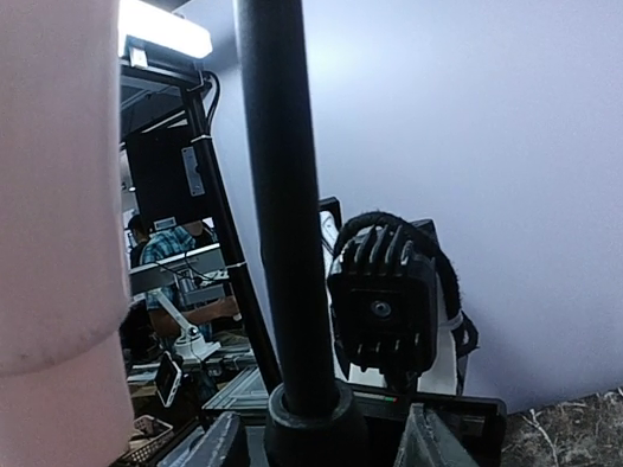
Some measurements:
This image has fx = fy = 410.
Measured from the camera, the closer of the spot at (445, 443) and the spot at (392, 205) is the spot at (445, 443).
Measured from the camera, the closer of the spot at (593, 341) and the spot at (352, 360) is the spot at (352, 360).
The range from the camera to the spot at (519, 293) is 61.1 cm.
The distance from the spot at (445, 443) to the spot at (458, 23) is 66.6 cm.
The spot at (525, 283) lies at roughly 60.6 cm from the camera.
A straight line from the spot at (593, 341) to the spot at (392, 205) would be 43.9 cm long.
